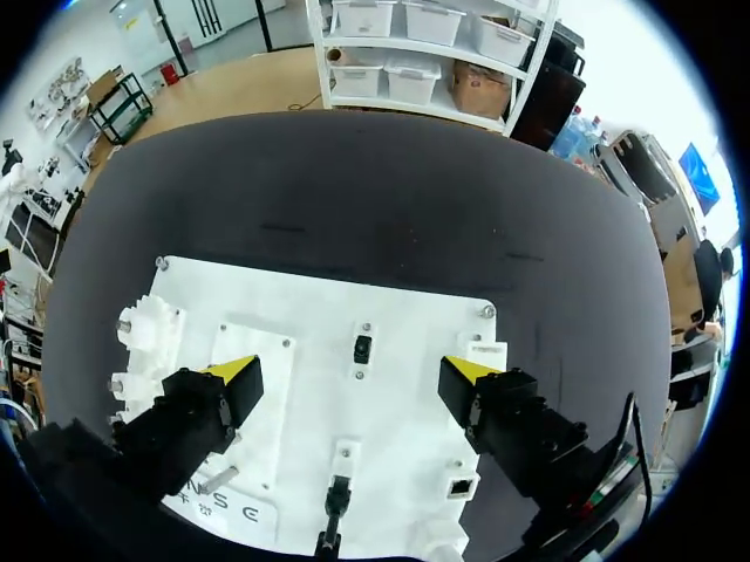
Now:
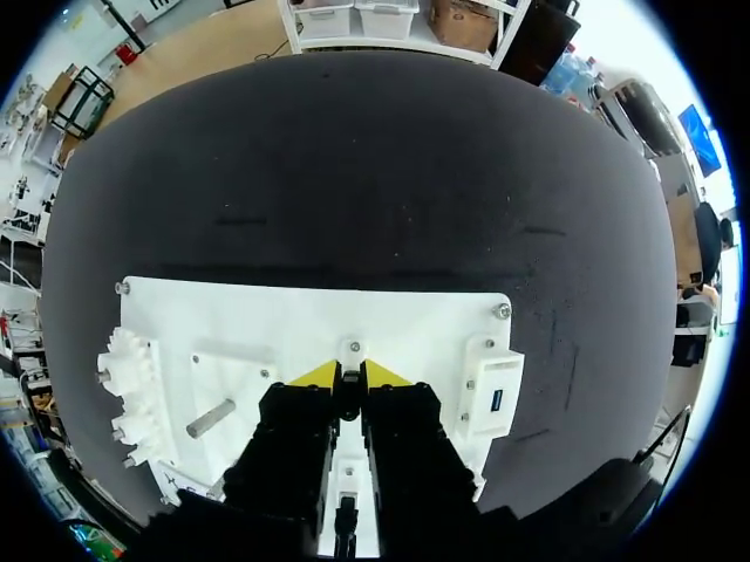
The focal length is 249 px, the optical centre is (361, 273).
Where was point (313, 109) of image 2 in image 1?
[348, 154]
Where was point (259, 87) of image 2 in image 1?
[305, 129]
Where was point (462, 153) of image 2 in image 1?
[458, 196]
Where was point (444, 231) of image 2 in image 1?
[441, 250]
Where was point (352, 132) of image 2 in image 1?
[376, 174]
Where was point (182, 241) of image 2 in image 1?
[227, 236]
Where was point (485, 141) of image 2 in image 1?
[478, 187]
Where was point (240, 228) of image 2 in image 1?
[282, 232]
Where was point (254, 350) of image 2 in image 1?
[279, 325]
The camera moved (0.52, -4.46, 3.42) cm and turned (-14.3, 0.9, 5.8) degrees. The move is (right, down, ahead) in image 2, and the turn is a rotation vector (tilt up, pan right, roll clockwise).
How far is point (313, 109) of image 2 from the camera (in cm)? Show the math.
Same point in image 1: (348, 154)
Lens distortion: too large to triangulate
Depth by eye ≈ 15.5 cm
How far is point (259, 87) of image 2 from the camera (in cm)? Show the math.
Same point in image 1: (305, 129)
Lens distortion: too large to triangulate
Depth by eye ≈ 15.9 cm
